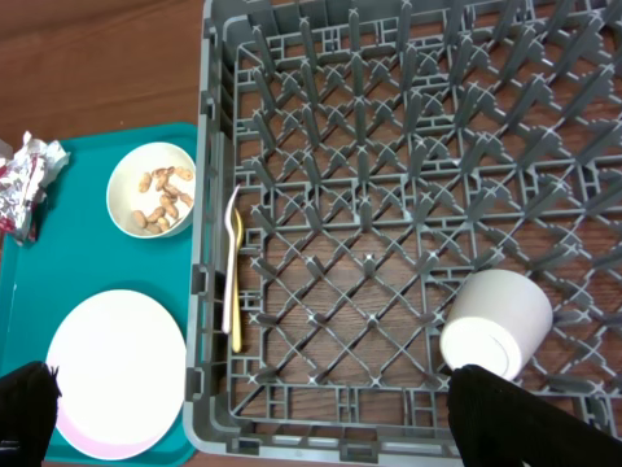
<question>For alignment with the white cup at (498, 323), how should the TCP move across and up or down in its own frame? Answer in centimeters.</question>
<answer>17.9 centimeters right, then 11.7 centimeters down</answer>
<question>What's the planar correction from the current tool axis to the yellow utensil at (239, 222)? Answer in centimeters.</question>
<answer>1.6 centimeters left, then 11.3 centimeters down</answer>
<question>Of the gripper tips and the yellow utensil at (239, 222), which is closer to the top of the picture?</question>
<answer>the yellow utensil at (239, 222)</answer>
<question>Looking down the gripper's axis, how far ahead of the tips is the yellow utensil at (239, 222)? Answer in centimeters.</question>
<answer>35.4 centimeters</answer>
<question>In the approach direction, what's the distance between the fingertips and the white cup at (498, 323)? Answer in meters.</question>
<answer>0.179 meters</answer>
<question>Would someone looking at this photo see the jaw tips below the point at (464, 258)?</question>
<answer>yes</answer>
